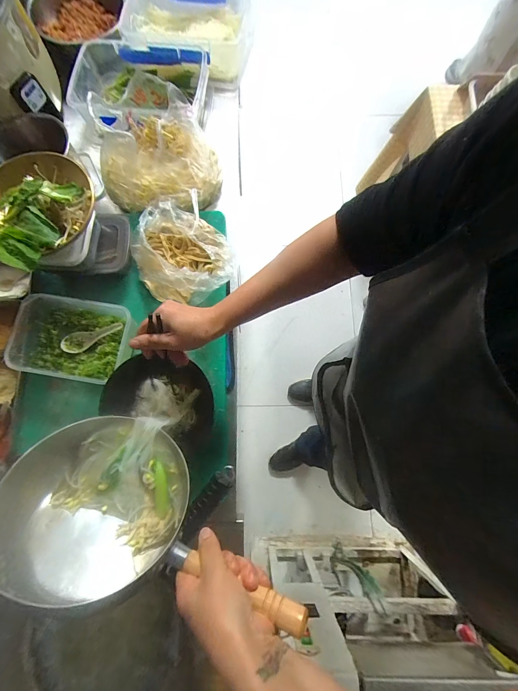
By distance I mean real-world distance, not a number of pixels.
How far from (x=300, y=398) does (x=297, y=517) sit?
49.5cm

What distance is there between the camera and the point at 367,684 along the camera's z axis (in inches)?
28.09

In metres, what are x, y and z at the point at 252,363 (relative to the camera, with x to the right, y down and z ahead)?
(-0.033, 0.082, 1.424)

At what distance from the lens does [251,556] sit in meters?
1.244

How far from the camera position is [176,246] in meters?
0.642

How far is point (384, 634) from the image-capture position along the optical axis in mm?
1262

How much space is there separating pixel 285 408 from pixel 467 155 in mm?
1254

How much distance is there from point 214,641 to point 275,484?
1121mm

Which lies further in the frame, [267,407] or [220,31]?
[267,407]

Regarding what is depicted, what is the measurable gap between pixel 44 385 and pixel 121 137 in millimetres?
492

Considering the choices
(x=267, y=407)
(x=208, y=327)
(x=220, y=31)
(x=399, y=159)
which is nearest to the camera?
(x=208, y=327)

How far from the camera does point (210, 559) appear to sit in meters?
0.336

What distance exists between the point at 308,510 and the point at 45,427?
1.119 meters

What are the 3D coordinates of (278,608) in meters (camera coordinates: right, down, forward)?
(0.018, 0.255, 0.311)

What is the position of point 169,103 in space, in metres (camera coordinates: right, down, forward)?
(-0.182, -0.491, 0.603)

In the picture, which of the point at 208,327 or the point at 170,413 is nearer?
the point at 208,327

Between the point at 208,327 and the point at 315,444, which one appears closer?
the point at 208,327

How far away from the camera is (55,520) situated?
1.386 ft

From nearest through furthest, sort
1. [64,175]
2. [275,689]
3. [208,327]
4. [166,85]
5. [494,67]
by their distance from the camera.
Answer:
[275,689] < [208,327] < [64,175] < [166,85] < [494,67]

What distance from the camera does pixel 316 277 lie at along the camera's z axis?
0.438 m

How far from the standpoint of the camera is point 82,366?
0.597 m

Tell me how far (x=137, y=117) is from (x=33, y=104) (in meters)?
0.219

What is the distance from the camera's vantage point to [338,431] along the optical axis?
19.71 inches
